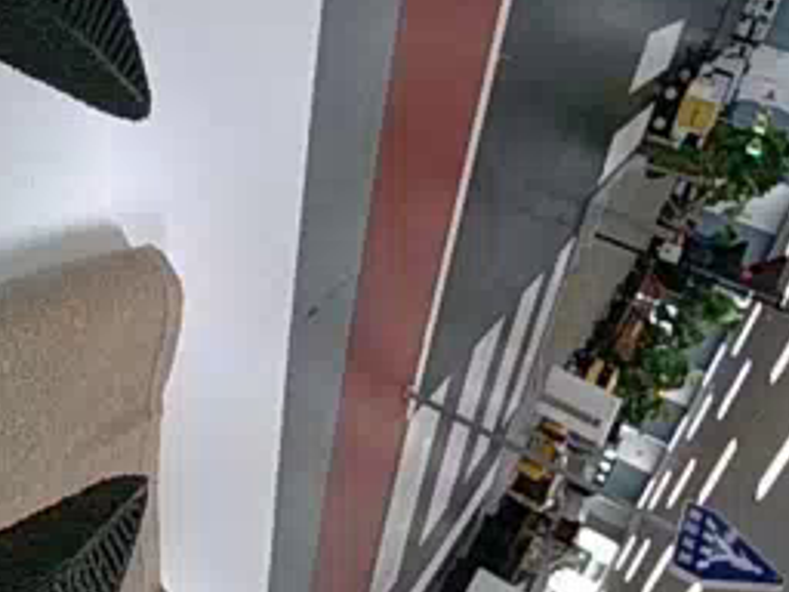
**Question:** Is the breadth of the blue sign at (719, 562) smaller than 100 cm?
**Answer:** Yes

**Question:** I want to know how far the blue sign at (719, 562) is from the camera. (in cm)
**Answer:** About 303.5 cm

